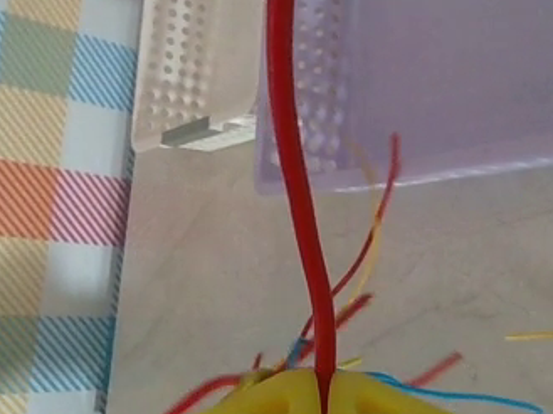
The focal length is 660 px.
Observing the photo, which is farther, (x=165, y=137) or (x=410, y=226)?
(x=165, y=137)

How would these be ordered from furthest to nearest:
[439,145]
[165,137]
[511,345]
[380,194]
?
1. [165,137]
2. [380,194]
3. [439,145]
4. [511,345]

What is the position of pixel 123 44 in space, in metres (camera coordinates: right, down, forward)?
(-0.202, -0.215, 0.872)

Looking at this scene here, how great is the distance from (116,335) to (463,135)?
1.726 ft

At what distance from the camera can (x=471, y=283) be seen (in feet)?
1.297

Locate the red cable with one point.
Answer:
[283,86]

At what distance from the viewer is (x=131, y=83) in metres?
0.876

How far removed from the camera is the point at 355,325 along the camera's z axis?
1.549 ft

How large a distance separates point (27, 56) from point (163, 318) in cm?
36.0

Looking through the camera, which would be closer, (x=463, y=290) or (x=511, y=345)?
(x=511, y=345)

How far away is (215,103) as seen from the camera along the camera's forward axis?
2.168ft

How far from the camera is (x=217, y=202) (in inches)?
25.40

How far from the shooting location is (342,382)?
0.087m

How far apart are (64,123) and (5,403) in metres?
0.328

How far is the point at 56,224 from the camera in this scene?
81.0 cm

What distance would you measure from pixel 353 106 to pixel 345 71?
29 millimetres

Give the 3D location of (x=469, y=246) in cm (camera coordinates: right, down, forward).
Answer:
(11.8, 2.4, 39.9)

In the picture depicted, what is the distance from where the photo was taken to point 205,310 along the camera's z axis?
63.8 centimetres
